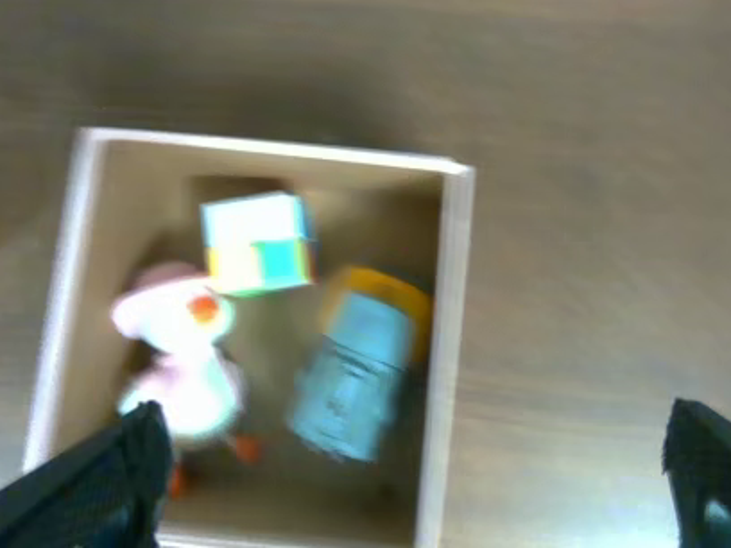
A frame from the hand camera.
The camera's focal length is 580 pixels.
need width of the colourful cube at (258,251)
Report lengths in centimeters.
5.7
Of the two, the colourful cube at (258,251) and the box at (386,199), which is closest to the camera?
colourful cube
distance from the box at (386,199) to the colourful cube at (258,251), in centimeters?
9.4
